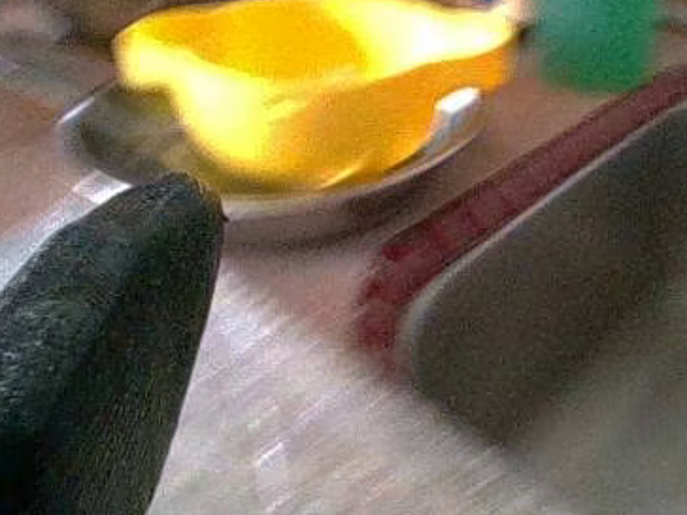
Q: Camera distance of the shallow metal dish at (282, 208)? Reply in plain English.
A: The shallow metal dish at (282, 208) lies at roughly 25.8 cm from the camera.
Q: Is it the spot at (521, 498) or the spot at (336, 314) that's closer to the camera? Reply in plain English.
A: In the comparison between the spot at (521, 498) and the spot at (336, 314), the closer to the camera is the spot at (521, 498).
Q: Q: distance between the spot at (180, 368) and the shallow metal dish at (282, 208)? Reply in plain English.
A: The shallow metal dish at (282, 208) lies at a distance from the spot at (180, 368) of about 17.3 cm.
